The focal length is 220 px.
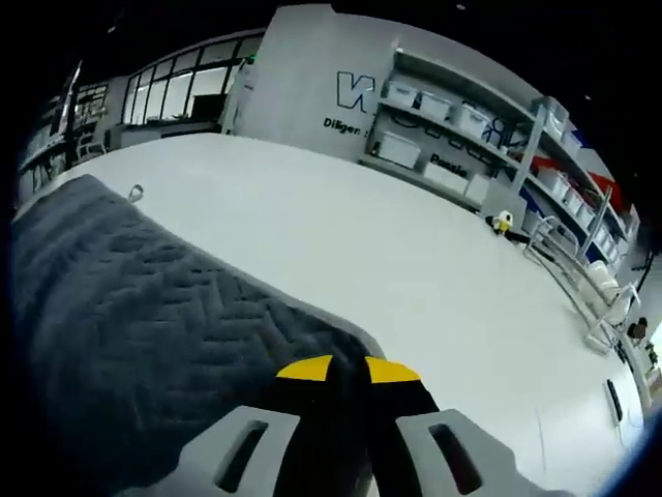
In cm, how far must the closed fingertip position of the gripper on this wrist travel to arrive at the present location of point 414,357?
4.6

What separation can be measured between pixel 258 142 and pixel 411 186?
0.655 m

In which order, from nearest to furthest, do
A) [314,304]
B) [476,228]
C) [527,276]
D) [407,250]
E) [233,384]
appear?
1. [233,384]
2. [314,304]
3. [407,250]
4. [527,276]
5. [476,228]

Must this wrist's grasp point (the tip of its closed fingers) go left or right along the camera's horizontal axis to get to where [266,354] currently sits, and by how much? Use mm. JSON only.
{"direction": "left", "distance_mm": 53}

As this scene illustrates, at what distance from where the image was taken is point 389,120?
206.0 cm

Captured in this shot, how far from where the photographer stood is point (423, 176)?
6.188ft

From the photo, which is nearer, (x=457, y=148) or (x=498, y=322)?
(x=498, y=322)

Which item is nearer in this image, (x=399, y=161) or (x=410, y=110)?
(x=410, y=110)

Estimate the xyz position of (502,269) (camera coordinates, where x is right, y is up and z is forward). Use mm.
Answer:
(318, -24, 358)

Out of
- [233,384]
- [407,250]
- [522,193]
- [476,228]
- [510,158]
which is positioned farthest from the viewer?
[522,193]

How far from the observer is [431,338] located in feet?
0.537

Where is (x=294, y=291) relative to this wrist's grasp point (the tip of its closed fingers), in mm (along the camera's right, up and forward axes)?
(-50, 29, 38)

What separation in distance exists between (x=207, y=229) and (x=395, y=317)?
0.201 metres

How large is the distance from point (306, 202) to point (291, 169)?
209 mm

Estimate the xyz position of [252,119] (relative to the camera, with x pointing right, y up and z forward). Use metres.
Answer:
(-1.127, 1.712, 2.151)

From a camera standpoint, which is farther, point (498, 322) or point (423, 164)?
point (423, 164)

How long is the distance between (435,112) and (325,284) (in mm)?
2087

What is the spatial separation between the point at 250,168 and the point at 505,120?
2.832 meters

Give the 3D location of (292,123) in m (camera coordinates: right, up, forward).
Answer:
(-0.621, 1.611, 2.229)

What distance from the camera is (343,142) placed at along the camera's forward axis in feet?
7.571

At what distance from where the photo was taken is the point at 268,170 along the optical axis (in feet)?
1.401

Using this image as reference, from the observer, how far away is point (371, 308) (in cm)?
17.6

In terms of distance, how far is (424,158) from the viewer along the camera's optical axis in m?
2.193

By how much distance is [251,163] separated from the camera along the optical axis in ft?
1.486

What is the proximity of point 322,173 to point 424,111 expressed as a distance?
1.720m

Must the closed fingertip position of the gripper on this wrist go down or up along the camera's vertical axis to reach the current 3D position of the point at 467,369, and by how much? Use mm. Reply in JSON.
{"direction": "down", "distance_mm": 35}

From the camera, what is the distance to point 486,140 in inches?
74.63
